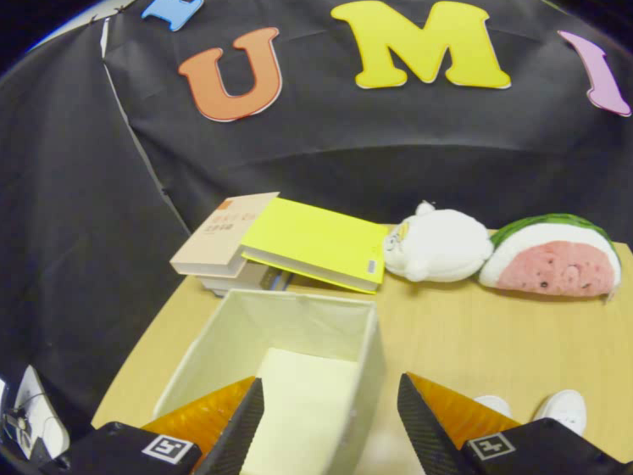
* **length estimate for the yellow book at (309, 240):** 26.7 centimeters
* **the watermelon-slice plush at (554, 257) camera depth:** 31.7 centimeters
